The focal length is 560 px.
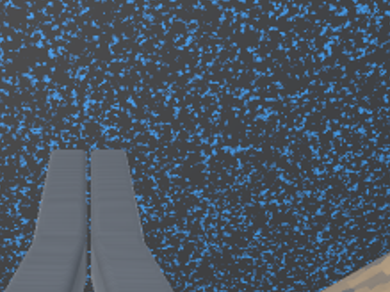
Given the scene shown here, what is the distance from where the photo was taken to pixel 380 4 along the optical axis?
39.9 cm

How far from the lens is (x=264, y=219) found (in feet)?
1.65

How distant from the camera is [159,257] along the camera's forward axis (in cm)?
51.6

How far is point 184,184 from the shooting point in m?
0.47

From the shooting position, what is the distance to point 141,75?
0.40 metres

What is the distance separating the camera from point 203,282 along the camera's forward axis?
0.54 meters
